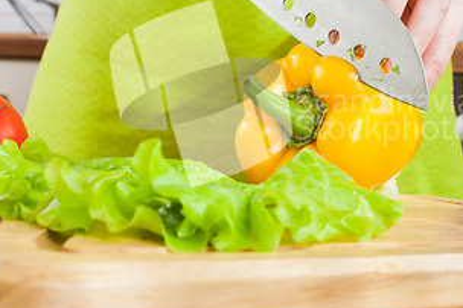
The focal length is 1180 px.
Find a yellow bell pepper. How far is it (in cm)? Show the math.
Pixel: (325, 121)
Opposite edges: (245, 109), (421, 136)
Size in pixels = sqrt((421 - 245)^2 + (136 - 109)^2) = 178 px
True size ≈ 9.3 cm
Distance = focal length * true size / size in pixels = 1180 * 9.3 / 178 = 61.7 cm
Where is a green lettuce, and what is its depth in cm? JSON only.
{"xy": [180, 198], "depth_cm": 45.8}
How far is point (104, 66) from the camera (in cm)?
69.7
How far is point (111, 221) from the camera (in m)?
0.456
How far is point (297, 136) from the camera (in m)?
0.619
